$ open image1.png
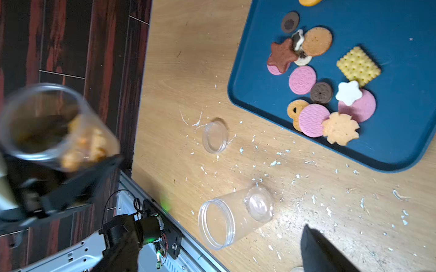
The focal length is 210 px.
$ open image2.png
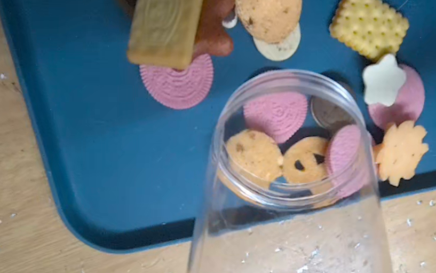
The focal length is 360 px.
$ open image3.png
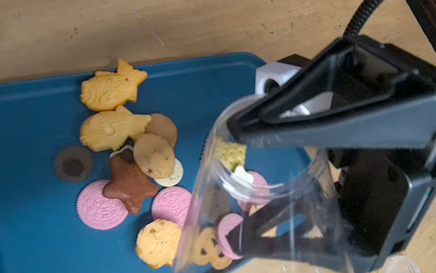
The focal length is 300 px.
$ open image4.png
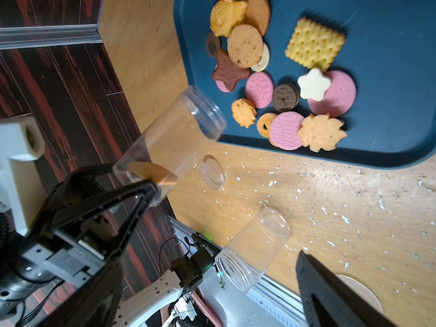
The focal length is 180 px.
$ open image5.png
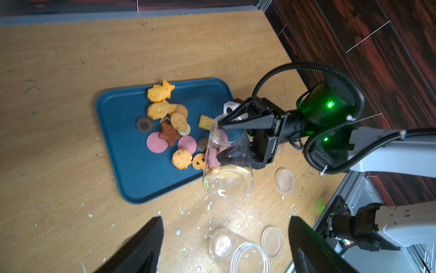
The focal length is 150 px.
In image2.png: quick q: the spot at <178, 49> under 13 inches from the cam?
Yes
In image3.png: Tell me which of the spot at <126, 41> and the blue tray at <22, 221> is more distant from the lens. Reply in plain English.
The spot at <126, 41>, I'd say.
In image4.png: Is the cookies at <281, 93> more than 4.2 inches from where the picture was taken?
Yes
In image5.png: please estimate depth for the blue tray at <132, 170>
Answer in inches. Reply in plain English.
Maybe 11.6 inches.
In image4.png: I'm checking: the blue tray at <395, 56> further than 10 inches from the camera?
No
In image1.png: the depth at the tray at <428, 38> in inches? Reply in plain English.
Depth: 8.9 inches.
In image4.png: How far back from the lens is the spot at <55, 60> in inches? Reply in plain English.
The camera is 22.6 inches from the spot at <55, 60>.
